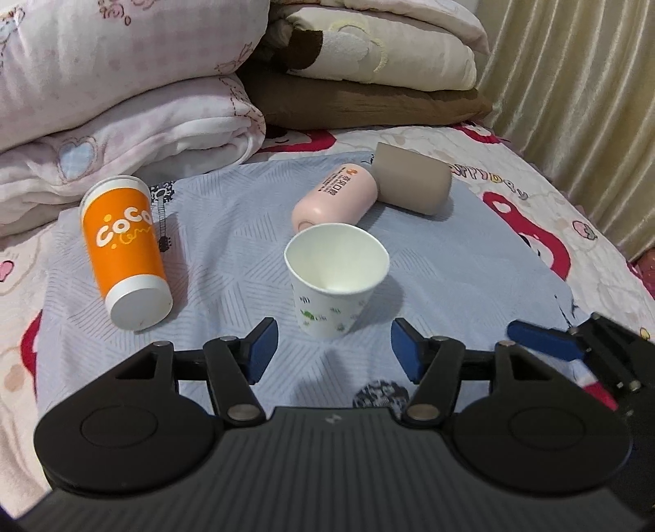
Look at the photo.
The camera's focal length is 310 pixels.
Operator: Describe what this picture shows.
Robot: A black gripper with blue-tipped fingers faces several cups and containers, including an orange one and a pink one, on a pale blue cloth spread over a bed with folded bedding behind it.
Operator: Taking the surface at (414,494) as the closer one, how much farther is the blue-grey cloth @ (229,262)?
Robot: 25.7 cm
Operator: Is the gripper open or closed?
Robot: The gripper is open, with a wide gap between its blue-tipped fingers.
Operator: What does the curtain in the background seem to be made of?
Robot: It seems to be made of a slightly shiny woven fabric.
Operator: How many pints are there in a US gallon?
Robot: Eight pints
